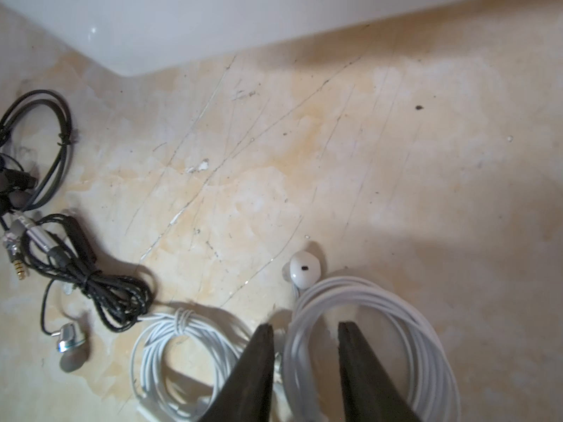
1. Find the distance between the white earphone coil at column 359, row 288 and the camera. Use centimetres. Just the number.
10.2
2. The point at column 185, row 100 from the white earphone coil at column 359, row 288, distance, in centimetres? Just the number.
14.3
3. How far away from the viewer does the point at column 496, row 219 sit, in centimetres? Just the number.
9.0
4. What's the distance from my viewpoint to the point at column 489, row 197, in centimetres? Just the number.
9.1
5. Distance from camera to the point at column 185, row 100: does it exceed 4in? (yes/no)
Yes
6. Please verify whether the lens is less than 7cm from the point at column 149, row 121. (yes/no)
No
